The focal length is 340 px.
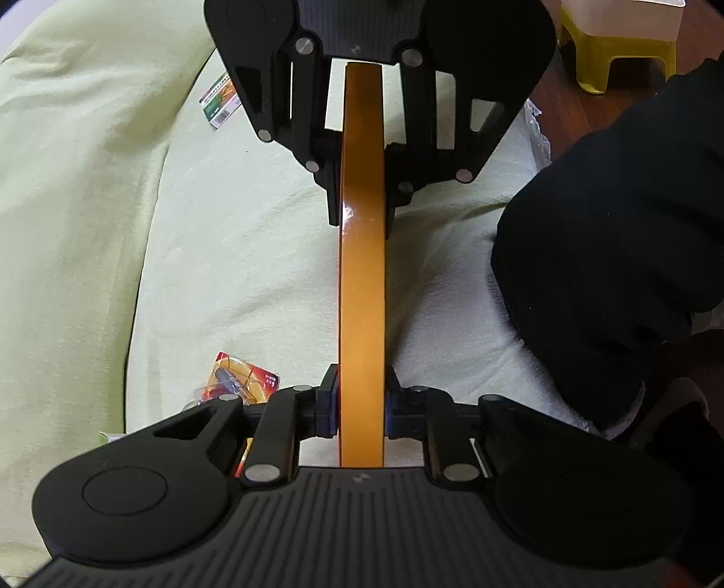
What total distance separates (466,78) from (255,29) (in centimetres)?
7.7

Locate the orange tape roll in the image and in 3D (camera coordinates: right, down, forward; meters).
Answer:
[362, 281], at (0.000, -0.004, 0.110)

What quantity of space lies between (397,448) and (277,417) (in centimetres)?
12.8

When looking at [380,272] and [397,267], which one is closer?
[380,272]

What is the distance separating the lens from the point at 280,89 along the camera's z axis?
11.9 cm

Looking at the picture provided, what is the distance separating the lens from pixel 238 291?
29.1 centimetres

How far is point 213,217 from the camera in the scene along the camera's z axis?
344 mm

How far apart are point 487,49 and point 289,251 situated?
0.212 meters

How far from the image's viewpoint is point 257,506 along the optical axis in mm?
49

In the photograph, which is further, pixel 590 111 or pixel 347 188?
pixel 590 111

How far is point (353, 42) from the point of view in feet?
0.308

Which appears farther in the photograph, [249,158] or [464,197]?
[249,158]

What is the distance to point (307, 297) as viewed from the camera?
245mm

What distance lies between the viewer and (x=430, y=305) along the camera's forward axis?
0.198 m

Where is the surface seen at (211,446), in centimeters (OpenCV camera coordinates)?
(-3.4, 3.5, 6.5)

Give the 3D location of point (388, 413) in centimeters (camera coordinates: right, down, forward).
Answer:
(0.9, 3.9, 10.5)

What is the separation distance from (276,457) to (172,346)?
350mm

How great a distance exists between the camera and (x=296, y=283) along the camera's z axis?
0.253 m
